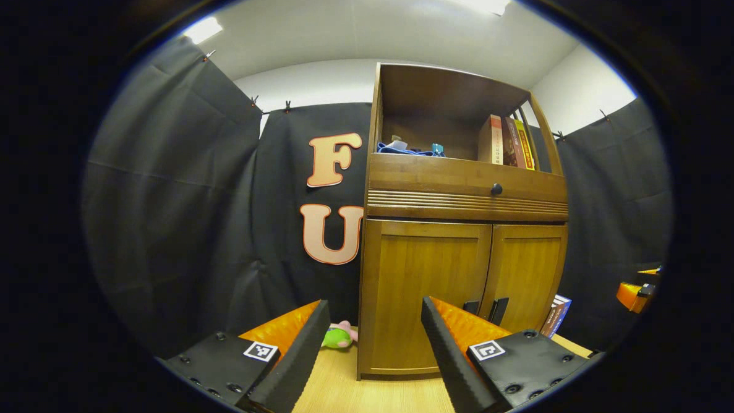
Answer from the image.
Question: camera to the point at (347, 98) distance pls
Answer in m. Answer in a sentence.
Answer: The depth is 1.164 meters.

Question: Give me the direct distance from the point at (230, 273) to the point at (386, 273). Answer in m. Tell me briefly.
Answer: Close to 0.828 meters.

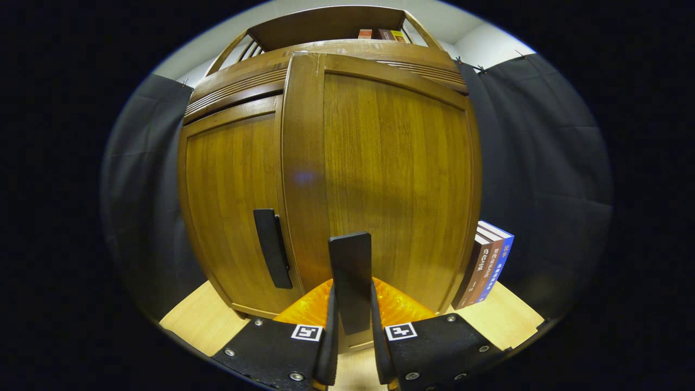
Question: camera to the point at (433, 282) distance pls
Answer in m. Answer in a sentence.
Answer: The depth is 0.246 meters.

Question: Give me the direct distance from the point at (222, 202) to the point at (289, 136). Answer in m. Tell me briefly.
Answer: Close to 0.223 meters.

